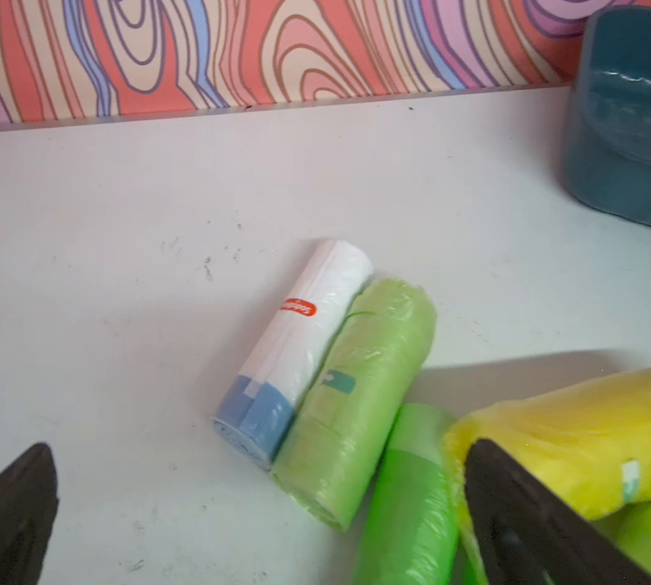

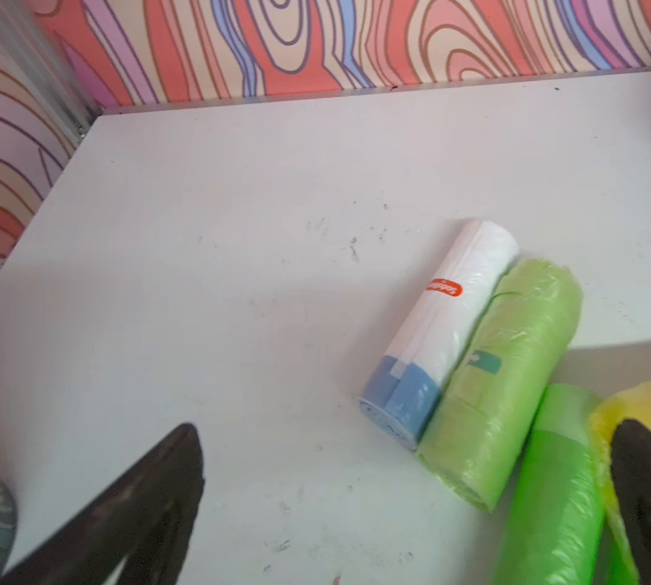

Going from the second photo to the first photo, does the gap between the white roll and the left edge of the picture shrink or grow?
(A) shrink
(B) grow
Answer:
(A) shrink
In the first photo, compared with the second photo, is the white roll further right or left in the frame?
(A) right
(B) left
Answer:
(B) left
